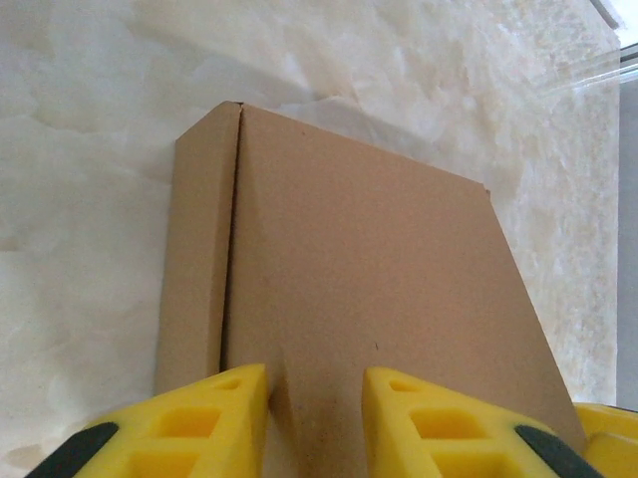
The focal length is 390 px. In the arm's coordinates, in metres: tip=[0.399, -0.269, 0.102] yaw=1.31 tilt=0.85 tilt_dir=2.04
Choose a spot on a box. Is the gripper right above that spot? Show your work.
Box: at (329, 256)
Going straight down, the gripper lands at: (314, 384)
Error right in the image: about 0.016 m
Error up in the image: about 0.031 m
Image right, in the arm's axes = (cos(yaw), sin(yaw)) = (cos(1.31), sin(1.31)) = (0.258, 0.966)
Image up, in the arm's axes = (-sin(yaw), cos(yaw)) = (-0.966, 0.258)
Move = error right * image right + error up * image up = 0.016 * (0.258, 0.966) + 0.031 * (-0.966, 0.258) = (-0.026, 0.023) m
New position = tip + move = (0.399, -0.269) + (-0.026, 0.023) = (0.373, -0.246) m
Length of the move = sqrt((-0.026)^2 + 0.023^2) = 0.035 m
Lined up (within 0.02 m)? 0.035 >= 0.02, so no
